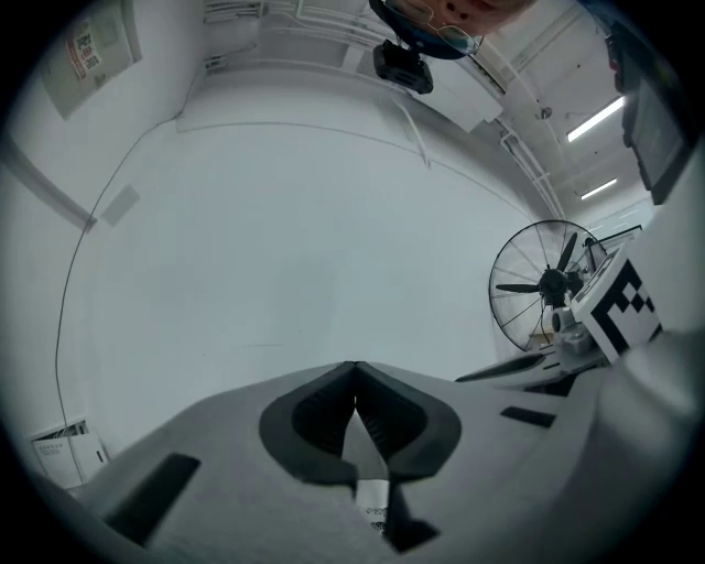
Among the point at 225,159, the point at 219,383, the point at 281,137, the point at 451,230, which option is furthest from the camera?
the point at 451,230

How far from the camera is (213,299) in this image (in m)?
0.461

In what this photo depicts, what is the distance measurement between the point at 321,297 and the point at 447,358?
674 mm

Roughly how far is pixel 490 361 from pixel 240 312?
4.453ft

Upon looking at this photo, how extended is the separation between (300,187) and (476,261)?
115.1 cm

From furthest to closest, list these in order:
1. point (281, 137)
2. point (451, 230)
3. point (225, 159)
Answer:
point (451, 230), point (281, 137), point (225, 159)

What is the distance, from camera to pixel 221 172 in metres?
0.556

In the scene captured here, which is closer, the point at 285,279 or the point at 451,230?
the point at 285,279

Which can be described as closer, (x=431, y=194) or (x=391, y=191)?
(x=391, y=191)

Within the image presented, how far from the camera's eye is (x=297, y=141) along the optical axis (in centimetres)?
72.7

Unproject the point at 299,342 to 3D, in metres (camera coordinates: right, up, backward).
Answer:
(-0.182, -0.206, -0.526)

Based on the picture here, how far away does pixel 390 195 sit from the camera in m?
0.834

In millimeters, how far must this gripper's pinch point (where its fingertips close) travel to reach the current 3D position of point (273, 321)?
495

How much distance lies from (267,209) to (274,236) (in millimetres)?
127

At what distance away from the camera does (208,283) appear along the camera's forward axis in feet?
1.526

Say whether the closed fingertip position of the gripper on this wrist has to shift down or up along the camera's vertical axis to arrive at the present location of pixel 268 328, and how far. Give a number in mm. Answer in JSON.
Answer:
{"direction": "down", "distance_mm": 105}

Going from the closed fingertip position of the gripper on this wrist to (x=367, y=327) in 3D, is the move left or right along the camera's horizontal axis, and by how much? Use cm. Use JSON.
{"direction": "right", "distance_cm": 4.6}

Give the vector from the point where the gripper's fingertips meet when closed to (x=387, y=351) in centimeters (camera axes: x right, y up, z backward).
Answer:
(12.6, -22.8, -51.0)

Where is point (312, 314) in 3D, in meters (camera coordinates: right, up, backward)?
(-0.142, -0.118, -0.564)

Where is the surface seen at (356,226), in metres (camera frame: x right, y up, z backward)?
(0.014, 0.240, -0.711)

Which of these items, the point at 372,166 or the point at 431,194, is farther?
the point at 431,194

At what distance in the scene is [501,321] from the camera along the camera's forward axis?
859mm

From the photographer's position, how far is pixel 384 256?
723 mm

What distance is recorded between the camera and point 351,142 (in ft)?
2.803

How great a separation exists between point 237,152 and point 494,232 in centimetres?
194.6

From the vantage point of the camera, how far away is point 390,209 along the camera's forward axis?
805mm

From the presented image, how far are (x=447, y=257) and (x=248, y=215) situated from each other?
39.58 inches
